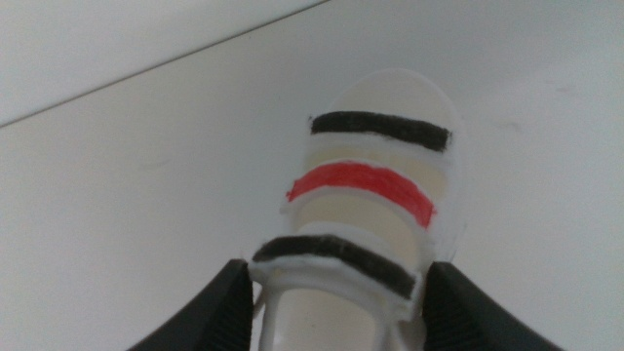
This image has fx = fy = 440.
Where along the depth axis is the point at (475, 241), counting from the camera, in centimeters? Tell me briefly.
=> Depth: 18.9cm.
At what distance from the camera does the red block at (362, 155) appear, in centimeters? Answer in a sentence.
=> I don't see the red block anywhere in the frame.
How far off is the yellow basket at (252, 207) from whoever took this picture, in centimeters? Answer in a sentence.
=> I don't see any yellow basket in this image.
